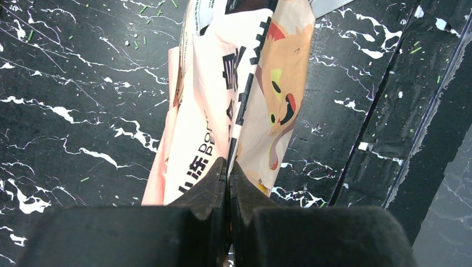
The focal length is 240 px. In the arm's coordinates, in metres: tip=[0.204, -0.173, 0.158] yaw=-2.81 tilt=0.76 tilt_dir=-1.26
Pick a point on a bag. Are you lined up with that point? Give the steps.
Bag: pixel (238, 60)
Going straight down, the gripper lands at: (226, 136)
Offset right in the picture ~ 0.005 m
Offset up in the picture ~ 0.058 m
Picture right, in the arm's axes = (cos(yaw), sin(yaw)) = (cos(-2.81), sin(-2.81)) = (-0.946, -0.326)
Picture up, in the arm's axes = (-sin(yaw), cos(yaw)) = (0.326, -0.946)
Move = offset right * picture right + offset up * picture up = 0.005 * (-0.946, -0.326) + 0.058 * (0.326, -0.946) = (0.014, -0.056) m
New position = tip + move = (0.204, -0.173) + (0.014, -0.056) = (0.218, -0.229) m
Distance to move = sqrt(0.014**2 + (-0.056)**2) = 0.058 m
Lined up (within 0.02 m)? 0.058 >= 0.02, so no
